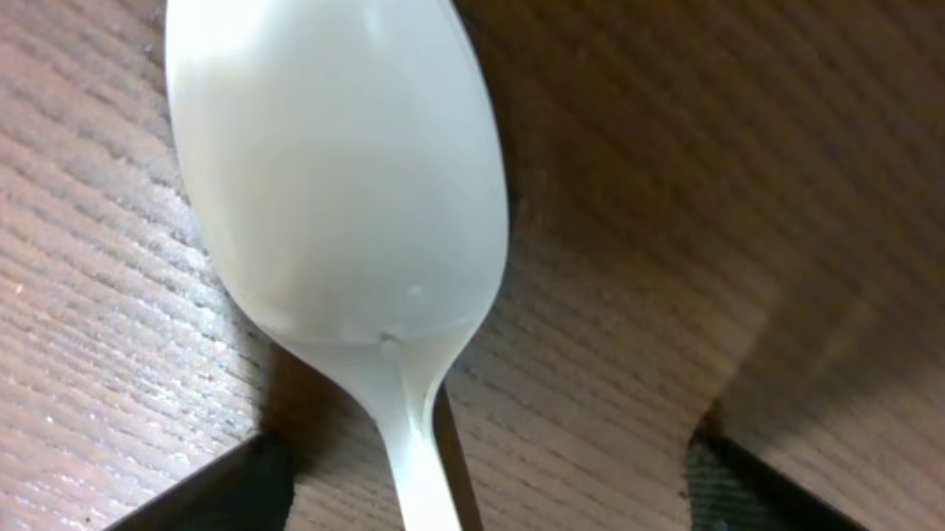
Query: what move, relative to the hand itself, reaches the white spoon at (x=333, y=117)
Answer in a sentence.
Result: It needs 0.6 inches to the left, 2.3 inches up and 0.2 inches back.
